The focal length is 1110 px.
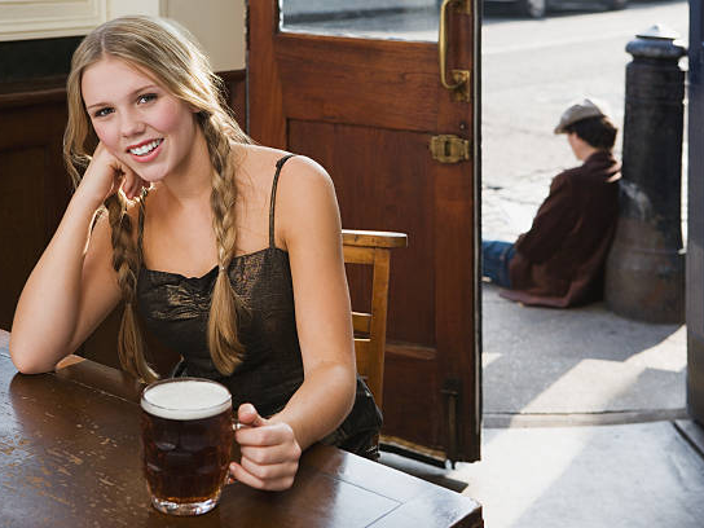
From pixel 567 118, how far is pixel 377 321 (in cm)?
333

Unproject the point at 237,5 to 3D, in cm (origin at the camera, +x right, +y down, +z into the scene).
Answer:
(-38, -87, 373)

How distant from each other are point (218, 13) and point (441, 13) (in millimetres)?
825

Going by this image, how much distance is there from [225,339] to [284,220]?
247 millimetres

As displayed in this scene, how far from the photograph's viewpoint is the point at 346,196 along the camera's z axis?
3.68m

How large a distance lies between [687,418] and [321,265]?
2.54m

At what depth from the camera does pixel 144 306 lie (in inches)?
84.1

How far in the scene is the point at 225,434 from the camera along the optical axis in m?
1.37

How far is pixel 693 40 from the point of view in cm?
373

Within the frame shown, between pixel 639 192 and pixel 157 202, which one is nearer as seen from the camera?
pixel 157 202

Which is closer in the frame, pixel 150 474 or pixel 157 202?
pixel 150 474

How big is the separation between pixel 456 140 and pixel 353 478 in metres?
2.05

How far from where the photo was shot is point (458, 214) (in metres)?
3.47

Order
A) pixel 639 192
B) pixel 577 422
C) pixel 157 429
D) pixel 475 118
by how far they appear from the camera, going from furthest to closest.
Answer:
pixel 639 192 → pixel 577 422 → pixel 475 118 → pixel 157 429

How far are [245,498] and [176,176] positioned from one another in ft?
2.79

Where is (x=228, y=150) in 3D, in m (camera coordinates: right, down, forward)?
(-0.24, -0.22, 2.13)

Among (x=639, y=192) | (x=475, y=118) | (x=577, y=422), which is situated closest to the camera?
(x=475, y=118)

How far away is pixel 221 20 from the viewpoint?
12.1ft

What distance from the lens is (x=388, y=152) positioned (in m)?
3.56

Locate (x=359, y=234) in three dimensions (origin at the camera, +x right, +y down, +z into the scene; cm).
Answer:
(1, -6, 230)

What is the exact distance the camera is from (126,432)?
1637 mm

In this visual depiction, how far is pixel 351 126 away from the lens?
3.62 m

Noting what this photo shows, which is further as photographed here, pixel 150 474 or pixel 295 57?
pixel 295 57
